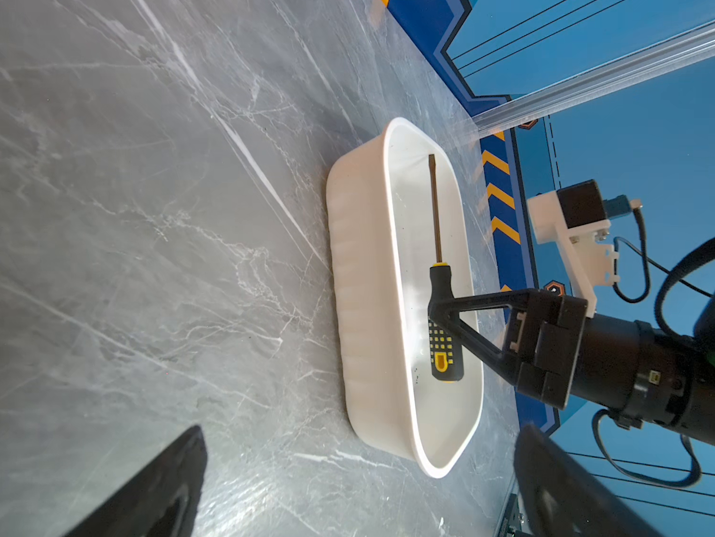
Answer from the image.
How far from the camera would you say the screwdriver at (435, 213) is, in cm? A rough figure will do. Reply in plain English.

The z-distance from the camera to the screwdriver at (435, 213) is 29 centimeters.

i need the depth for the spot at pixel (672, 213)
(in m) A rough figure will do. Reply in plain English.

Along the camera's viewing axis, the spot at pixel (672, 213) is 0.63 meters out.

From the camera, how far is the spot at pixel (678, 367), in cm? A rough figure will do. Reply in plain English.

From the viewpoint of this photo, the spot at pixel (678, 367) is 19 centimeters away.

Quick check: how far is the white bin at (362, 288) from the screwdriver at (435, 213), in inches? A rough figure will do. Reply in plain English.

A straight line from the white bin at (362, 288) to the screwdriver at (435, 213) would be 4 inches long.

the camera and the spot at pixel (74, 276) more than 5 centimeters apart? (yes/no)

yes

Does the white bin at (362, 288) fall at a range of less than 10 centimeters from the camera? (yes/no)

no

